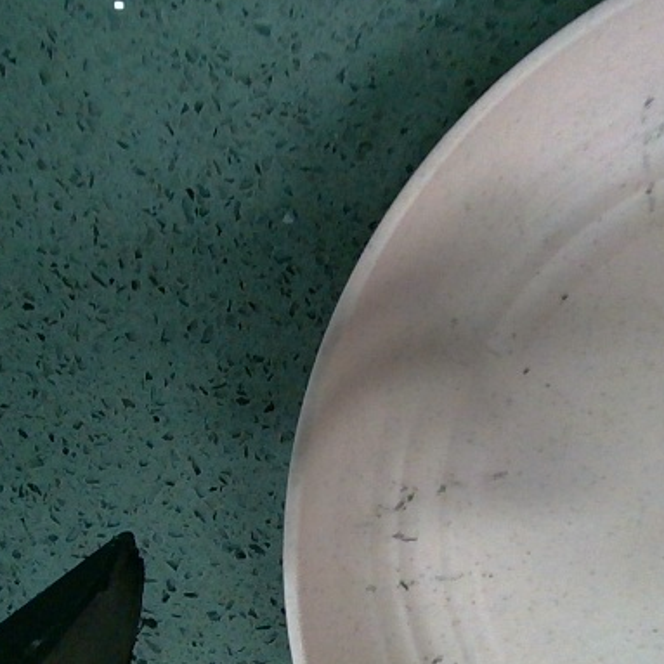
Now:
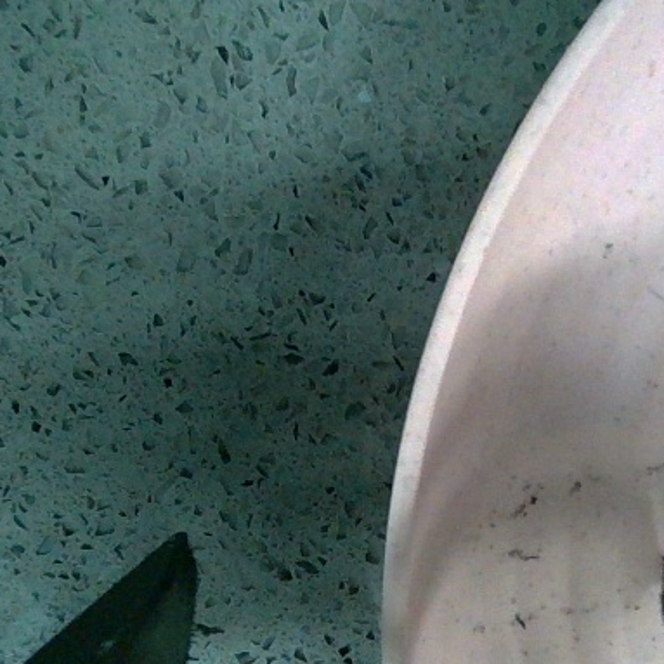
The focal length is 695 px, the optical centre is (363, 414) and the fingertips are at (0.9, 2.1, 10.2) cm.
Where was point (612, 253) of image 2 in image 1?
[458, 325]
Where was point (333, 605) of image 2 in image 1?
[275, 577]
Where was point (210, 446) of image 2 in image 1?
[186, 463]
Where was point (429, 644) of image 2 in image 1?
[330, 596]
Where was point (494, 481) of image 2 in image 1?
[380, 484]
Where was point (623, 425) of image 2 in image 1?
[474, 445]
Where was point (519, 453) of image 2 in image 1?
[397, 465]
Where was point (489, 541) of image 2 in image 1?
[377, 527]
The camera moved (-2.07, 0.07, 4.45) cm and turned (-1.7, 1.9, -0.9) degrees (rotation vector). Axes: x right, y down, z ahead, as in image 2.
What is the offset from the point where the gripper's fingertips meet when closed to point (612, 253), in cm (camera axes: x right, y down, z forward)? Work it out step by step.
Match in image 1: (458, 325)
Lens distortion: small
Corrected for the turn = (458, 325) rotated by (1.7, -1.9, 0.9) degrees = (437, 306)
Shift in x = 437 − 612 = -175 px
Pixels from centre = 437 − 363 = 74 px
Depth = (focal length × move right − pixels from centre × move ahead) ÷ shift = (695 × (-2.07) − 74 × 4.45) ÷ (-175) = (-1438.65 − 329.3) ÷ (-175) = -1767.95 ÷ (-175) = 10.1 cm
Right of the camera = (x − centre x) × depth ÷ focal length = (612 − 363) × 10.1 ÷ 695 = 3.6 cm
Down from the camera = (y − centre y) × depth ÷ focal length = (253 − 414) × 10.1 ÷ 695 = -2.3 cm
Offset = (right, down, depth) − fingertips = (3.6, -2.3, 10.1) − (0.9, 2.1, 10.2) = (2.7, -4.4, -0.1) cm
Between the fingers? no
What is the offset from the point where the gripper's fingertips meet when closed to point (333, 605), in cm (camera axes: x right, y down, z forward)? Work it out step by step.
Match in image 1: (275, 577)
Lens distortion: small
Corrected for the turn = (275, 577) rotated by (1.7, -1.9, 0.9) degrees = (250, 555)
Shift in x = 250 − 333 = -83 px
Pixels from centre = 250 − 363 = -113 px
Depth = (focal length × move right − pixels from centre × move ahead) ÷ shift = (695 × (-2.07) − (-113) × 4.45) ÷ (-83) = (-1438.65 − (-502.85)) ÷ (-83) = -935.8 ÷ (-83) = 11.3 cm
Right of the camera = (x − centre x) × depth ÷ focal length = (333 − 363) × 11.3 ÷ 695 = -0.5 cm
Down from the camera = (y − centre y) × depth ÷ focal length = (605 − 414) × 11.3 ÷ 695 = 3.1 cm
Offset = (right, down, depth) − fingertips = (-0.5, 3.1, 11.3) − (0.9, 2.1, 10.2) = (-1.4, 1.0, 1.1) cm
Between the fingers? maybe
